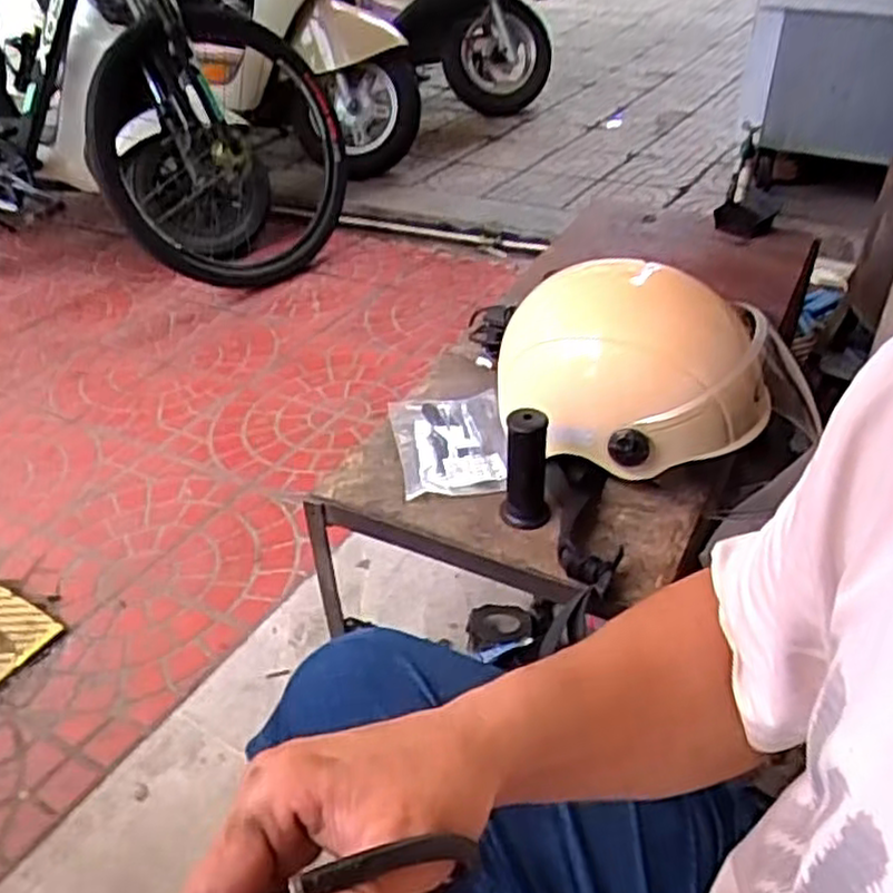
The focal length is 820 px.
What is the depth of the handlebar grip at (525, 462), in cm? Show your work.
Edge pixels: (525, 408), (525, 530)
Physical span ≈ 10.7 cm
Span in the image = 530 - 408 = 122 px
Depth = focal length × physical span / span in the image = 820 × 10.7 / 122 = 71.9 cm
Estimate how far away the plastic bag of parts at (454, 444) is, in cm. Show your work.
Edge pixels: (397, 453), (506, 438)
Physical span ≈ 11.3 cm
Span in the image = √((506 - 397)² + (453 - 438)²) = 110 px
Depth = focal length × physical span / span in the image = 820 × 11.3 / 110 = 84.2 cm
